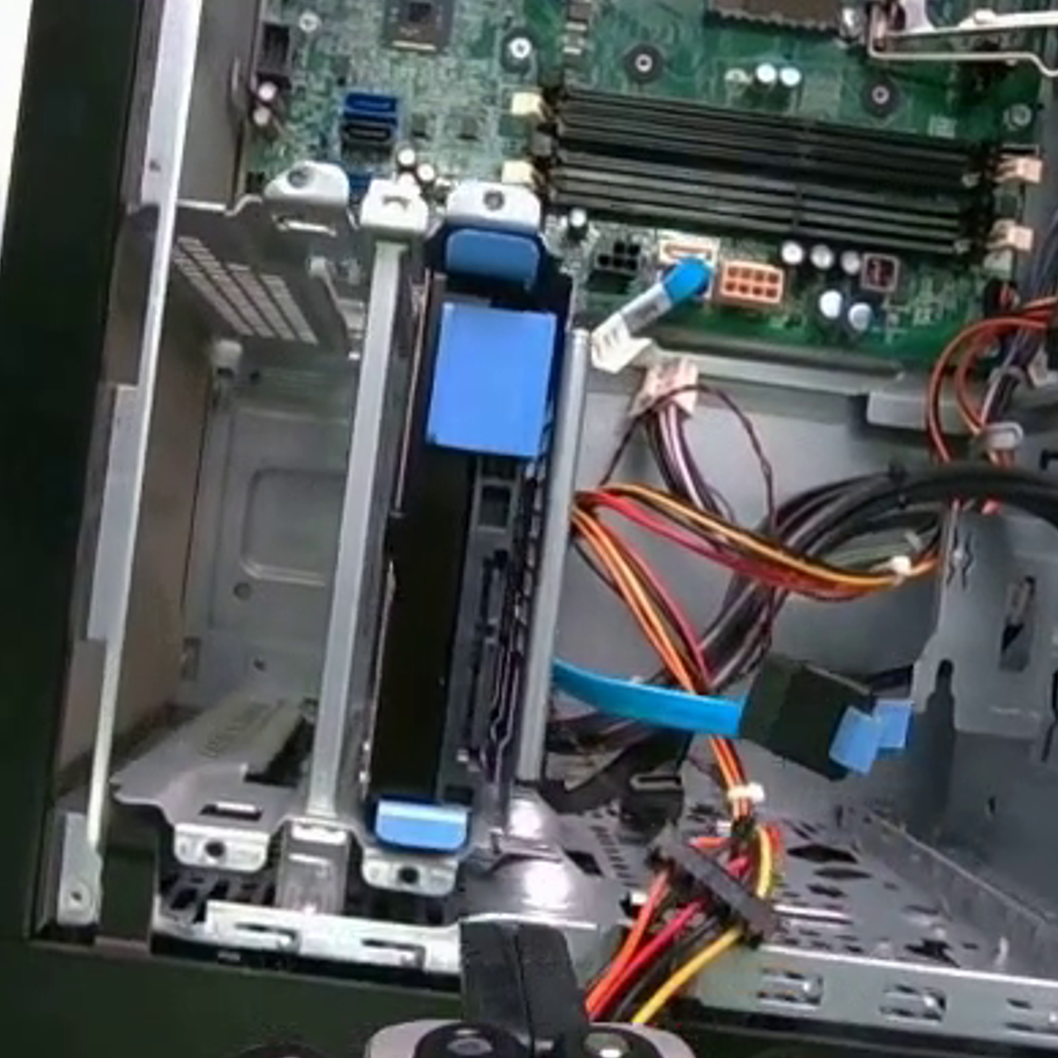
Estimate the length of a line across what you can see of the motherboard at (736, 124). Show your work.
True size ≈ 24.4 cm
Edges: (249, 124), (1037, 124)
Apparent size = 1037 - 249 = 788 px
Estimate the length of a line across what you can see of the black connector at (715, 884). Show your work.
True size ≈ 2.4 cm
Edges: (659, 837), (774, 933)
Apparent size = √((774 - 659)² + (933 - 837)²) = 150 px
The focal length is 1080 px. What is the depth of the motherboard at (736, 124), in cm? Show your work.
Depth = focal length × true size / apparent size = 1080 × 24.4 / 788 = 33.4 cm
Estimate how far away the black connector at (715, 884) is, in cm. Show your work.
Depth = focal length × true size / apparent size = 1080 × 2.4 / 150 = 17.3 cm
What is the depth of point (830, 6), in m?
0.333
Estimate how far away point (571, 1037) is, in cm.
11.6
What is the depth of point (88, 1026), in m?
0.184
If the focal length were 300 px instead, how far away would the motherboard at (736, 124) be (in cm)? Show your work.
Depth = focal length × true size / apparent size = 300 × 24.4 / 788 = 9.3 cm
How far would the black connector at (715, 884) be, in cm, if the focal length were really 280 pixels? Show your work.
Depth = focal length × true size / apparent size = 280 × 2.4 / 150 = 4.5 cm
